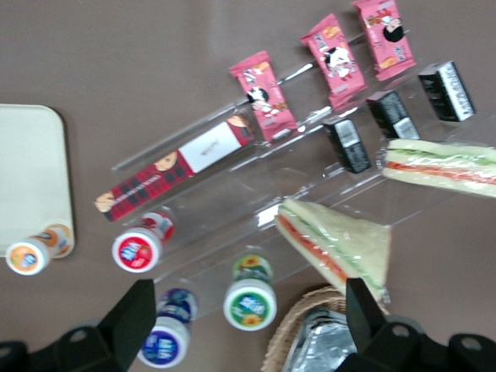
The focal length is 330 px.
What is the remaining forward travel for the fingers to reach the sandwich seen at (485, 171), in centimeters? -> 18.0 cm
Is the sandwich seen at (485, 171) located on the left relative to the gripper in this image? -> Nope
